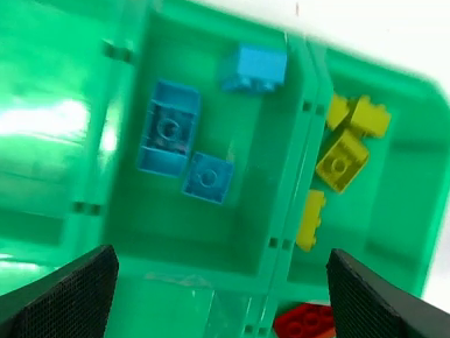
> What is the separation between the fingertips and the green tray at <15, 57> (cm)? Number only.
24.5
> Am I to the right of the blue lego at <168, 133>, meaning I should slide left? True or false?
True
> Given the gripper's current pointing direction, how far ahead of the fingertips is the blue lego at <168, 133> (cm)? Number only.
14.7
